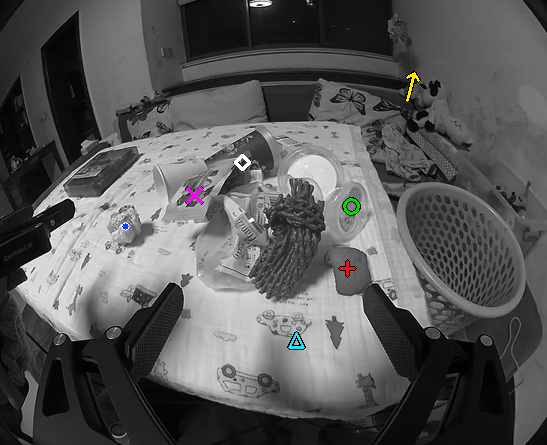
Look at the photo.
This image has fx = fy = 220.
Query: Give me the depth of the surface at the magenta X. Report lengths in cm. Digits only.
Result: 23.7
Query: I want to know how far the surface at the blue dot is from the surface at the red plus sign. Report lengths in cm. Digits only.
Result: 28.8
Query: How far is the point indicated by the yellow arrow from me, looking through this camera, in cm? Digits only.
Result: 119.8
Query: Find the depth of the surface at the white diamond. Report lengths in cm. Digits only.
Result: 34.7
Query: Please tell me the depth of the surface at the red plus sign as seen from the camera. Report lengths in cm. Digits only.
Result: 20.6
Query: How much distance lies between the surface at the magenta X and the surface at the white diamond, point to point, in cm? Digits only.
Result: 13.4
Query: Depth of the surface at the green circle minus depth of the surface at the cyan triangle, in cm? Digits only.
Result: 8.1
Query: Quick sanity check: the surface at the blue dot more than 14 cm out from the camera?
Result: Yes.
